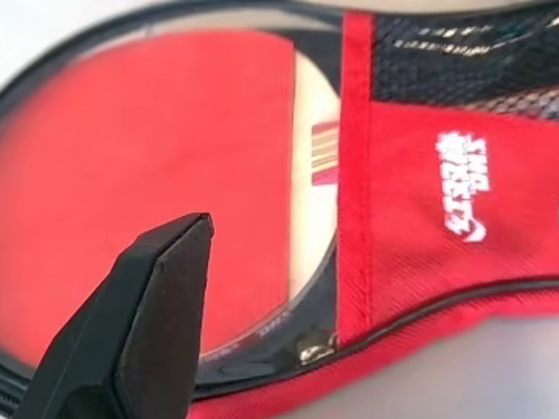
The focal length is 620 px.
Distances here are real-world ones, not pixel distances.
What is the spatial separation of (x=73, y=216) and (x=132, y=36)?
0.099 meters

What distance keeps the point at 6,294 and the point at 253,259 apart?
3.71 inches

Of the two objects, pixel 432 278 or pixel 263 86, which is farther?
pixel 263 86

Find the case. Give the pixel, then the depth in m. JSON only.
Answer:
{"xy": [499, 190], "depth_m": 0.193}

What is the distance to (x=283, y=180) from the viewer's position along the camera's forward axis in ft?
0.752

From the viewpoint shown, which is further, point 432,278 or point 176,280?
point 432,278

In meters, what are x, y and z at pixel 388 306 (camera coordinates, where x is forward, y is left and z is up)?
(0.186, -0.034, -0.030)

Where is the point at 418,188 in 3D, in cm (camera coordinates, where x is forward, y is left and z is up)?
(20.1, -4.6, 0.7)

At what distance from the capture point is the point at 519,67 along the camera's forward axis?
220mm

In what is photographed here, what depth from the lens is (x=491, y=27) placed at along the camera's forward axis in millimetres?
231

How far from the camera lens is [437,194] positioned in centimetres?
19.8

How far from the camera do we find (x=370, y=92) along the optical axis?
229mm

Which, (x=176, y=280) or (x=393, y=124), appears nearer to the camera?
(x=176, y=280)

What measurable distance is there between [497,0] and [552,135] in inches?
4.28

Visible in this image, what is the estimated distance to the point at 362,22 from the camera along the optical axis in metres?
0.246

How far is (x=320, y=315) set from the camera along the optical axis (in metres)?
0.193

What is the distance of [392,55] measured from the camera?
0.779 feet

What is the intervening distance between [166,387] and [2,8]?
340 millimetres
